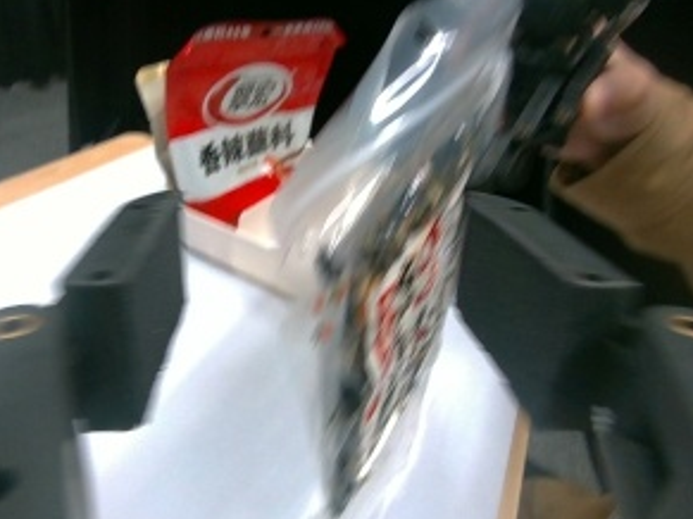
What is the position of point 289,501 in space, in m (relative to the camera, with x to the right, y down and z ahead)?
(-0.035, 0.146, 0.310)

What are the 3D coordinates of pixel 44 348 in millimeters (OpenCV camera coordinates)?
(-40, 12, 65)

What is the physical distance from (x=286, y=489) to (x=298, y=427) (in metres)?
0.047

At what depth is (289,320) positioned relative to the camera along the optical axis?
434mm

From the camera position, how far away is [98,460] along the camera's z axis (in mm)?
298

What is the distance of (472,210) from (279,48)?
1.199 feet

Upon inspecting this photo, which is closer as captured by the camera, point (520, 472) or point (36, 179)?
point (520, 472)

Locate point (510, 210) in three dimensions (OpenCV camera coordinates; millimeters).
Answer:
(32, -10, 107)

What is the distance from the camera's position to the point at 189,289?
1.464ft

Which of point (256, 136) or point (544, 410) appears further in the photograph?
point (256, 136)

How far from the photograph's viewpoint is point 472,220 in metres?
0.108

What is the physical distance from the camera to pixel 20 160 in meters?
1.798

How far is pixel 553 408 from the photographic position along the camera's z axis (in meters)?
0.087

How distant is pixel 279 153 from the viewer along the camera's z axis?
514 millimetres

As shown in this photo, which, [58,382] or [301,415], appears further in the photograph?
[301,415]

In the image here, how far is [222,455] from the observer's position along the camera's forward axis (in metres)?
0.323

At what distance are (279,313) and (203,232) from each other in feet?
0.332

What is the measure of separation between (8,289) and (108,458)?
0.187 meters

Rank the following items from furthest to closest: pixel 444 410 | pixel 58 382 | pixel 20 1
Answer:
pixel 20 1 > pixel 444 410 > pixel 58 382

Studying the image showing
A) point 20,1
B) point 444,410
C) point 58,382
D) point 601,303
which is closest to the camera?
point 58,382

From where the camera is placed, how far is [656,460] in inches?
2.77

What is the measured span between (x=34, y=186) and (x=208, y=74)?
10.72 inches
